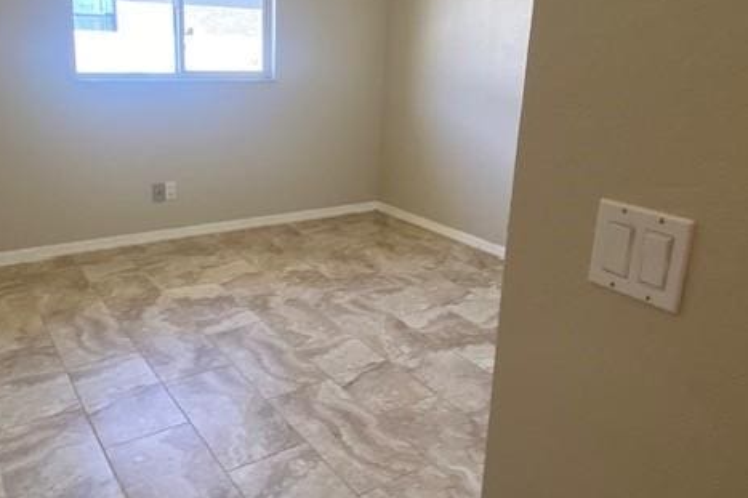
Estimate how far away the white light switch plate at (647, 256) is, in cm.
69.1
